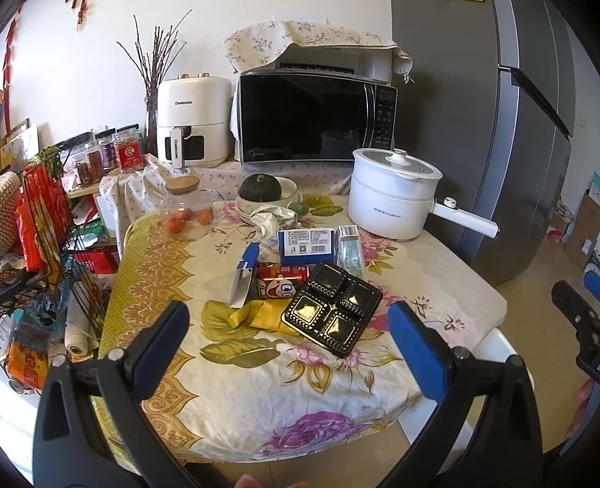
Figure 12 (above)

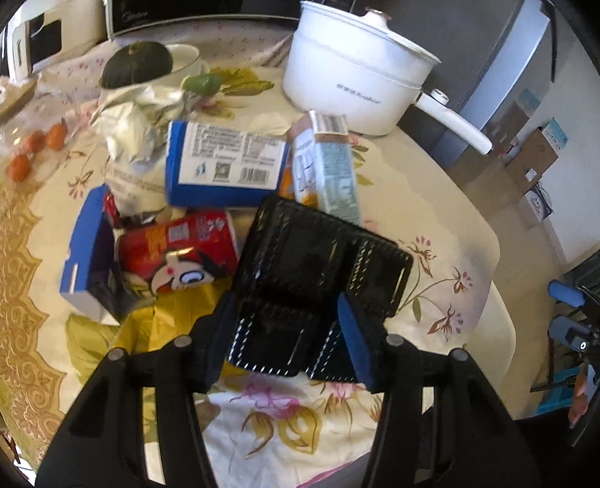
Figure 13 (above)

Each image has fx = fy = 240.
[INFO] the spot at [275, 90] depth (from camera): 14 inches
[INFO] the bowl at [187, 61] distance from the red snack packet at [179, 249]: 11 inches
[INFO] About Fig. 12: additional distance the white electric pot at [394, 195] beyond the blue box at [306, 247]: 4 inches
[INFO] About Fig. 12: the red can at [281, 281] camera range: 14 inches
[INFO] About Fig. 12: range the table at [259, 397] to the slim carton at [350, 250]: 10 inches
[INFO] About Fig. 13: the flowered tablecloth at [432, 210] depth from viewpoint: 12 inches
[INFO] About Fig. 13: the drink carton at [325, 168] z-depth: 6 inches
